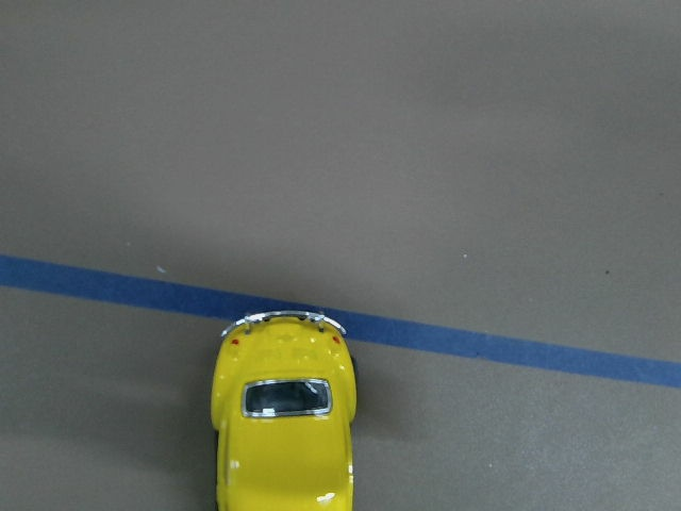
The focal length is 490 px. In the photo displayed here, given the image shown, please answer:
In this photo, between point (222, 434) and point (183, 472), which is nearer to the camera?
point (222, 434)

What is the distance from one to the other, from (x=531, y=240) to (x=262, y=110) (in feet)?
0.36

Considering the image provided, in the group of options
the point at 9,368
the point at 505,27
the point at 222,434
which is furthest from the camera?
the point at 505,27

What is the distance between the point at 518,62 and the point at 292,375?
143 mm

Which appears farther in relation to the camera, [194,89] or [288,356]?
[194,89]

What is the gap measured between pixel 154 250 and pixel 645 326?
0.605 feet

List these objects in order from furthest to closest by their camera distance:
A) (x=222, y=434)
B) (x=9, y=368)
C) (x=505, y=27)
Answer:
(x=505, y=27)
(x=9, y=368)
(x=222, y=434)

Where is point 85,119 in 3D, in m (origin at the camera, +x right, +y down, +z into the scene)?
(-0.086, -0.045, 0.165)

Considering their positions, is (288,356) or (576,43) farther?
(576,43)

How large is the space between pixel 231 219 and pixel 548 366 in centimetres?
12.8

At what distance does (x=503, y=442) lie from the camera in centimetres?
18.0

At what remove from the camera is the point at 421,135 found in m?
0.18

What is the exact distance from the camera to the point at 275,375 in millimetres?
131

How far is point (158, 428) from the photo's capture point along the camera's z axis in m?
0.17

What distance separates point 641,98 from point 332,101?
12.2cm

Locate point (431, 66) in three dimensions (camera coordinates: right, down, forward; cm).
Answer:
(3.3, -6.9, 18.1)

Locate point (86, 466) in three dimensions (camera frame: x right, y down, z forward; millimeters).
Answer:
(-84, 71, 162)

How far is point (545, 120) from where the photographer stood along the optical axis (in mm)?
186

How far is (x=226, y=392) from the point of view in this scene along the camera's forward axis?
13.1 cm

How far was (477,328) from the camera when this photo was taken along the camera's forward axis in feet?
0.59

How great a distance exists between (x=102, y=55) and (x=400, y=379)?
5.99 inches

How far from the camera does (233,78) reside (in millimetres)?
171

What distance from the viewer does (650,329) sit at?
0.622 ft
